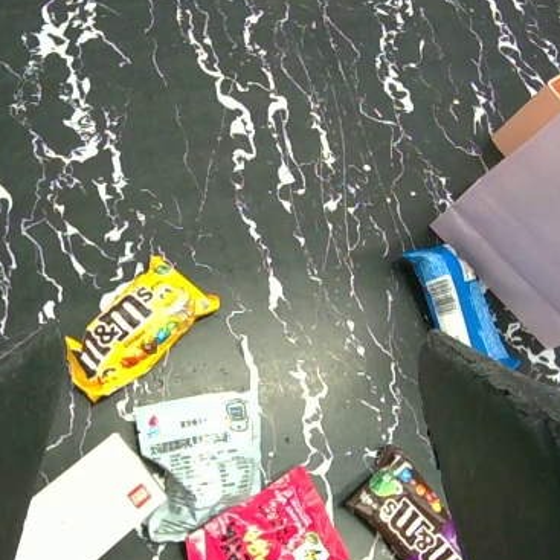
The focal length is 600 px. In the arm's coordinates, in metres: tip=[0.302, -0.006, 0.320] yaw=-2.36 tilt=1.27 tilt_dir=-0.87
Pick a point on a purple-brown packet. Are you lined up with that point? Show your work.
Purple-brown packet: at (397, 502)
Going straight down, the gripper lands at: (149, 450)
Error right in the image: about 0.178 m
Error up in the image: about -0.033 m
Image right, in the arm's axes = (cos(yaw), sin(yaw)) = (cos(-2.36), sin(-2.36)) = (-0.710, -0.704)
Image up, in the arm's axes = (-sin(yaw), cos(yaw)) = (0.704, -0.710)
Move = error right * image right + error up * image up = 0.178 * (-0.710, -0.704) + (-0.033) * (0.704, -0.710) = (-0.150, -0.102) m
Target = tip + move = (0.302, -0.006) + (-0.150, -0.102) = (0.152, -0.108) m
Distance to move = sqrt((-0.150)^2 + (-0.102)^2) = 0.181 m
Lined up (within 0.02 m)? 0.181 >= 0.02, so no
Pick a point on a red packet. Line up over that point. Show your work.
Red packet: at (272, 545)
Going straight down, the gripper lands at: (149, 450)
Error right in the image: about 0.086 m
Error up in the image: about -0.060 m
Image right, in the arm's axes = (cos(yaw), sin(yaw)) = (cos(-2.36), sin(-2.36)) = (-0.710, -0.704)
Image up, in the arm's axes = (-sin(yaw), cos(yaw)) = (0.704, -0.710)
Move = error right * image right + error up * image up = 0.086 * (-0.710, -0.704) + (-0.060) * (0.704, -0.710) = (-0.103, -0.018) m
Target = tip + move = (0.302, -0.006) + (-0.103, -0.018) = (0.199, -0.024) m
Distance to move = sqrt((-0.103)^2 + (-0.018)^2) = 0.105 m
Lined up before moving (within 0.02 m)? 0.105 >= 0.02, so no
